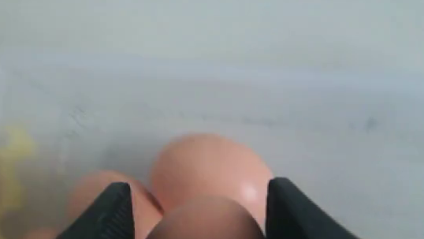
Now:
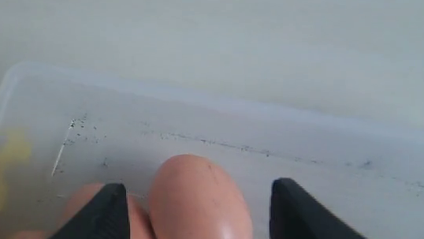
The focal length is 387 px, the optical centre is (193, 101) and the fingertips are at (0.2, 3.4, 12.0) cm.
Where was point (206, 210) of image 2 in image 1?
[212, 191]
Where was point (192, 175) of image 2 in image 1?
[194, 154]
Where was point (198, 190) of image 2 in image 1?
[202, 169]
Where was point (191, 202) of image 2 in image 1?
[195, 182]
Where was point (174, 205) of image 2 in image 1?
[178, 187]
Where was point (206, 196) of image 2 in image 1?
[210, 176]
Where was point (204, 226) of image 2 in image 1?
[210, 206]
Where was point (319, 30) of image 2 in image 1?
out of view
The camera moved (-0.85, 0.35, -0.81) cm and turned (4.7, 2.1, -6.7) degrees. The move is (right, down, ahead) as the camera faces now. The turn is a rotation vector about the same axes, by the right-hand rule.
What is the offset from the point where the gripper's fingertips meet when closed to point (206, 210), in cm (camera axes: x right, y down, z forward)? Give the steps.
Same point in image 1: (212, 191)
Lens distortion: small
Corrected for the turn = (212, 191) rotated by (-4.7, -2.1, 6.7) degrees = (185, 226)
Shift in x = 185 - 206 = -21 px
Pixels from centre = 185 - 193 = -8 px
Depth = (focal length · move right - pixels from centre · move ahead) / shift = (387 · (-0.85) - (-8) · (-0.81)) / (-21) = (-328.95 - 6.48) / (-21) = -335.43 / (-21) = 16.0 cm
Right of the camera = (x - centre x) · depth / focal length = (206 - 193) · 16.0 / 387 = 0.5 cm
Down from the camera = (y - centre y) · depth / focal length = (210 - 101) · 16.0 / 387 = 4.5 cm
Offset = (right, down, depth) - fingertips = (0.5, 4.5, 16.0) - (0.2, 3.4, 12.0) = (0.3, 1.1, 4.0) cm
Would closing now pinch that exact spot? no
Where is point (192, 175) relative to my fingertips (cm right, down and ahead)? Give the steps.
Same point in image 1: (194, 154)
Lens distortion: small
Corrected for the turn = (194, 154) rotated by (-4.7, -2.1, 6.7) degrees = (172, 186)
Shift in x = 172 - 192 = -20 px
Pixels from centre = 172 - 193 = -21 px
Depth = (focal length · move right - pixels from centre · move ahead) / shift = (387 · (-0.85) - (-21) · (-0.81)) / (-20) = (-328.95 - 17.01) / (-20) = -345.96 / (-20) = 17.3 cm
Right of the camera = (x - centre x) · depth / focal length = (192 - 193) · 17.3 / 387 = 0.0 cm
Down from the camera = (y - centre y) · depth / focal length = (175 - 101) · 17.3 / 387 = 3.3 cm
Offset = (right, down, depth) - fingertips = (0.0, 3.3, 17.3) - (0.2, 3.4, 12.0) = (-0.2, -0.1, 5.3) cm
Would closing now pinch that exact spot? no
